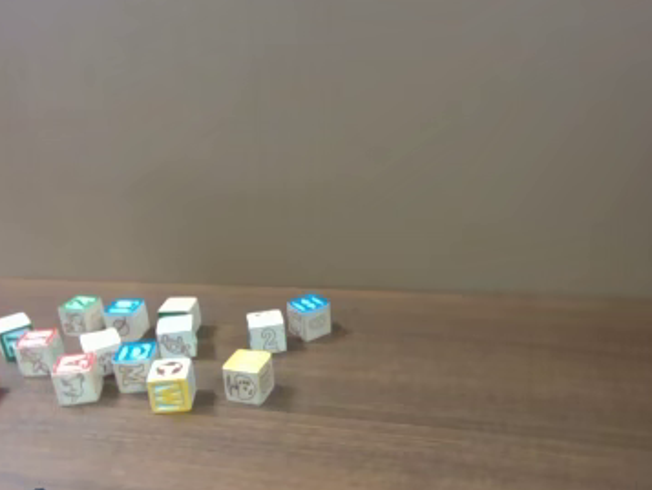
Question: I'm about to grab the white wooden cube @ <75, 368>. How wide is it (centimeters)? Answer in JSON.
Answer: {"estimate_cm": 3.7}

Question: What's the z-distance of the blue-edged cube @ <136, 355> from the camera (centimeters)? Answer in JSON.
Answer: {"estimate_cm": 47.2}

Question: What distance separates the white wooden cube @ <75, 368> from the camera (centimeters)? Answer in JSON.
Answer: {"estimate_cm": 46.1}

